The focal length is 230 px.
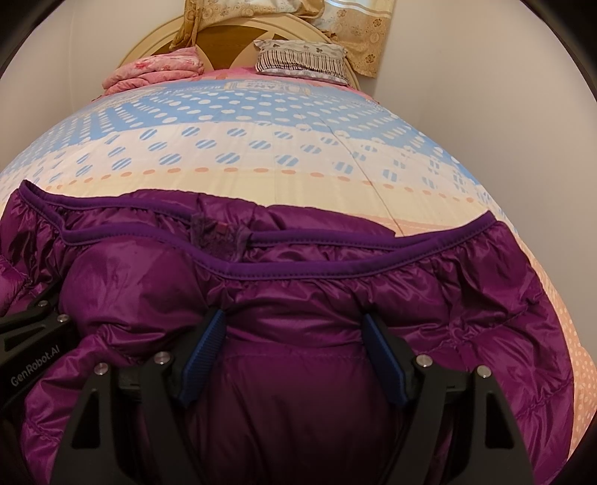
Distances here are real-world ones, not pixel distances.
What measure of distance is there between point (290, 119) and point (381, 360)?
426 mm

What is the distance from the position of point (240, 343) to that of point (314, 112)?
1.693 ft

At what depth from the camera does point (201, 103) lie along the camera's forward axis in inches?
16.46

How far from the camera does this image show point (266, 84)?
697mm

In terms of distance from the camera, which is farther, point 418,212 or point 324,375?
point 418,212

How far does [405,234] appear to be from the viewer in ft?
0.66

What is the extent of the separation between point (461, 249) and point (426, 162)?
33.3 centimetres

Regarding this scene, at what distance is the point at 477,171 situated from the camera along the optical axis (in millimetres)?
1007

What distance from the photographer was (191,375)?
0.06 metres

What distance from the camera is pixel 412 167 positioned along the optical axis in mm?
319

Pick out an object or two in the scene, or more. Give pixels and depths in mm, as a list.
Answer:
- bed (261, 160): 251 mm

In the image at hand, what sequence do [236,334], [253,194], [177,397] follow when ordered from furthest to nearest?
1. [253,194]
2. [236,334]
3. [177,397]

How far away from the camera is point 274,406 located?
0.07 meters

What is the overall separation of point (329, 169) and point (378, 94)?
5.560ft

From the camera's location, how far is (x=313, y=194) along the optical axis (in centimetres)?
22.0

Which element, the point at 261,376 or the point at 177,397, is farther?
the point at 261,376

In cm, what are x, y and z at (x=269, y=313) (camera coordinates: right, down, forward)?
(-1.0, 2.6, 9.9)

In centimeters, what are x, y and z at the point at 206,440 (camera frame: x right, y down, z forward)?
(-3.2, 7.0, 6.1)
